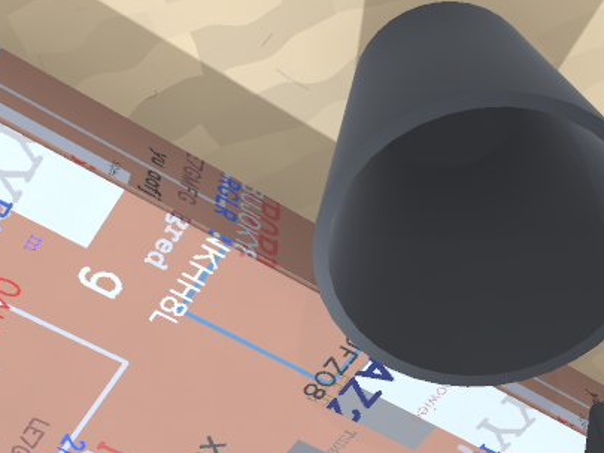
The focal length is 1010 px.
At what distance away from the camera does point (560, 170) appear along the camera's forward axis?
0.766ft

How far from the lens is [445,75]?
0.19 m

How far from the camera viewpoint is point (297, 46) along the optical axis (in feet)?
0.83

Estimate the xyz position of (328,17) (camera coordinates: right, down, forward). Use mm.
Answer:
(7, -52, 250)

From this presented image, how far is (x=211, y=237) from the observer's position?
0.810 feet

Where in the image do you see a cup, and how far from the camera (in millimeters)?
[477, 207], 251 millimeters

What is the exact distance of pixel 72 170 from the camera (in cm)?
23.8

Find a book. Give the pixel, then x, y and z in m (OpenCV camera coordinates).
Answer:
(179, 397), at (-0.033, 0.046, 0.273)

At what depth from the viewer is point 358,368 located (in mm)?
268

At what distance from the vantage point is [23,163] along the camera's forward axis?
23.7 cm

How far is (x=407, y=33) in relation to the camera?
8.99 inches
